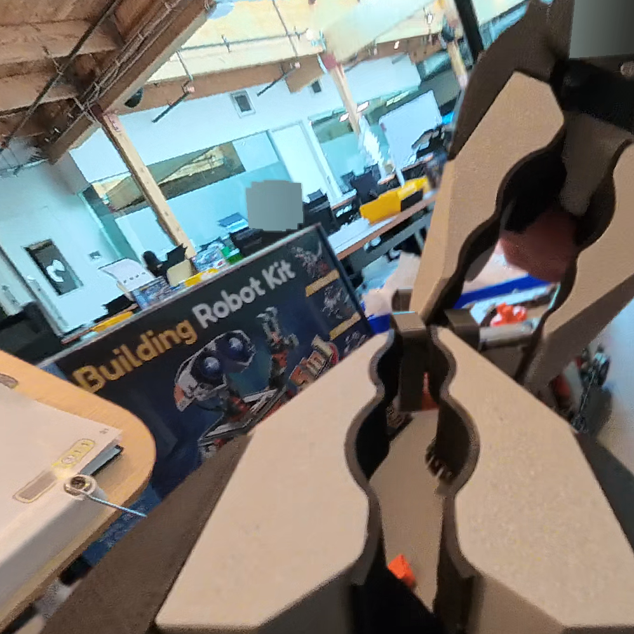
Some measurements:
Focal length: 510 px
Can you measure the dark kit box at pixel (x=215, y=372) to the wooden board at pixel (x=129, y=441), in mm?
roughly 115 mm
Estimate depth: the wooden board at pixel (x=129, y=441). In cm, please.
roughly 32.8 cm
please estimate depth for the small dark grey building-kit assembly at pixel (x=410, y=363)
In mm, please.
roughly 136 mm
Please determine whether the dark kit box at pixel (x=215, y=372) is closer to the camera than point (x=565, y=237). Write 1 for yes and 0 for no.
0
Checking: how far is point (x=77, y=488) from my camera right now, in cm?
roughly 27.4 cm
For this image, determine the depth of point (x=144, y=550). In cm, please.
roughly 7.5 cm
